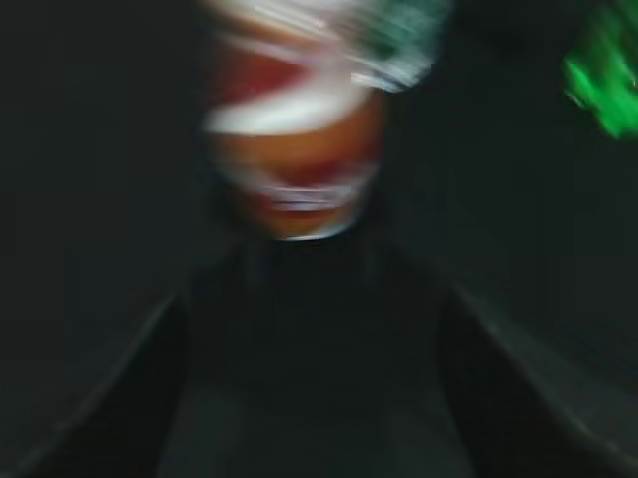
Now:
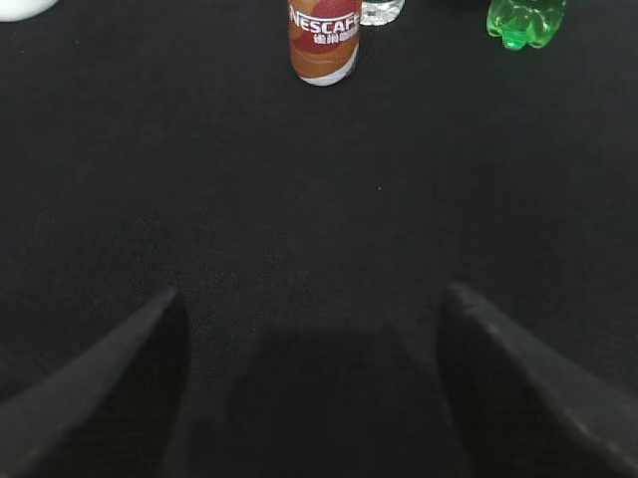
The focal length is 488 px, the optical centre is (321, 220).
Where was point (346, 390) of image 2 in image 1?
out of view
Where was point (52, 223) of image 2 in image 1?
out of view
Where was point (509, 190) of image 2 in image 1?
out of view
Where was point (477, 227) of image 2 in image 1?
out of view
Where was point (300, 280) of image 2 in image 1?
out of view
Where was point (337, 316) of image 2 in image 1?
out of view
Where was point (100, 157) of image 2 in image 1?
out of view
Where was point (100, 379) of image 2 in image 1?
on the gripper
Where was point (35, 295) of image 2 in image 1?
out of view
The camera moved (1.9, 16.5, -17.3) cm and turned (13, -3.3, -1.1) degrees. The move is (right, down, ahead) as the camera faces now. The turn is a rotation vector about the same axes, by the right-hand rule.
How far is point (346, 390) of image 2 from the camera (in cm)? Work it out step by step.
Same point in image 1: out of view, so can't triangulate
Depth ≈ 24.3 cm
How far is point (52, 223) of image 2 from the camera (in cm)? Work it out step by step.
Same point in image 1: out of view, so can't triangulate
Depth ≈ 29.4 cm
